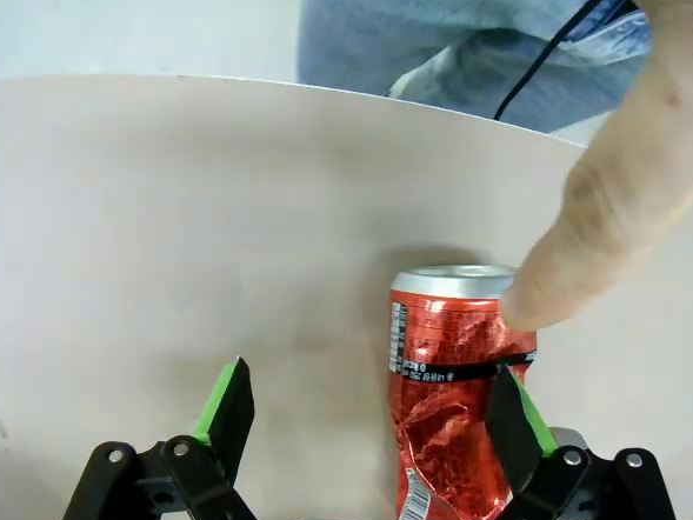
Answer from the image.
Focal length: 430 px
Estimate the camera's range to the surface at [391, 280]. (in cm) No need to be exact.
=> 17
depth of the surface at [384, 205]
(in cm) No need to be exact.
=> 17
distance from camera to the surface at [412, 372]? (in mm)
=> 135
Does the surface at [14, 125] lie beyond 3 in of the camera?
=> Yes.
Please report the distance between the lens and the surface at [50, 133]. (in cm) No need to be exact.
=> 14
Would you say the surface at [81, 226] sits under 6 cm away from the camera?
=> No.
